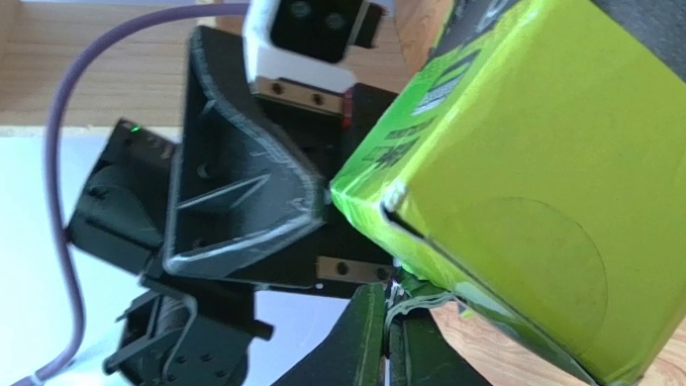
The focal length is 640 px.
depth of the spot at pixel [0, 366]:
75.1 cm
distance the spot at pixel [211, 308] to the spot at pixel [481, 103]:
27.3 cm
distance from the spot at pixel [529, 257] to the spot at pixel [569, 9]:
4.2 cm
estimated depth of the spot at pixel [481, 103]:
10.4 cm
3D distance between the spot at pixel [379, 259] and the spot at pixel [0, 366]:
64.0 cm
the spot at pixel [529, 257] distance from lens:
10.2 cm
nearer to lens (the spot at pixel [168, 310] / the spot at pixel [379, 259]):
the spot at pixel [379, 259]
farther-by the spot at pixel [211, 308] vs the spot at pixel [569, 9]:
24.3 cm
